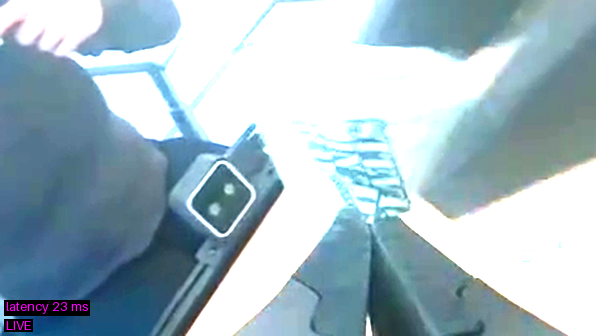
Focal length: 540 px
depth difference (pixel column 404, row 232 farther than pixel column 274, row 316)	3 cm.
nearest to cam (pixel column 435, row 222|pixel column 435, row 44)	Pixel column 435, row 44.
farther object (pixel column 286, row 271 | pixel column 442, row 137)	Pixel column 286, row 271.
